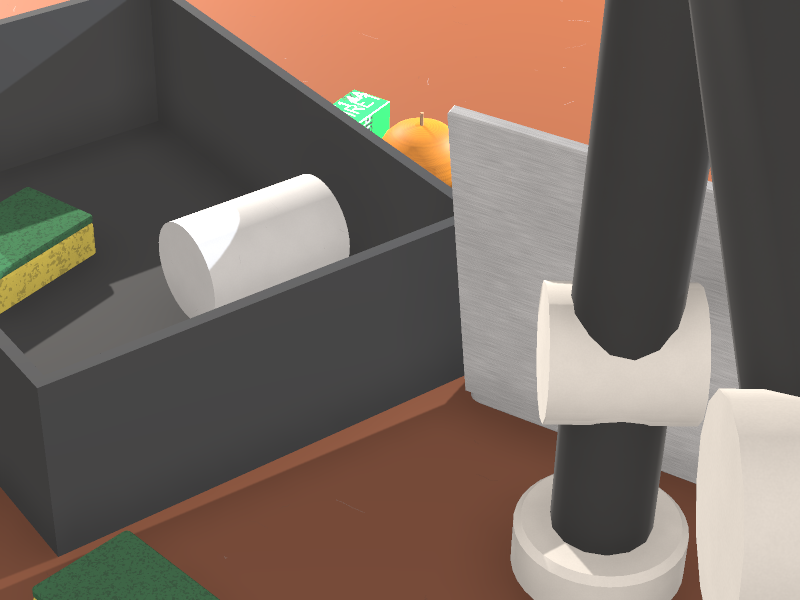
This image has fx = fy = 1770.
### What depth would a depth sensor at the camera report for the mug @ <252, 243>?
Its depth is about 44.2 in.

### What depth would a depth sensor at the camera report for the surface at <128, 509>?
Its depth is about 39.6 in.

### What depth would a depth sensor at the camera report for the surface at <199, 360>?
Its depth is about 38.7 in.

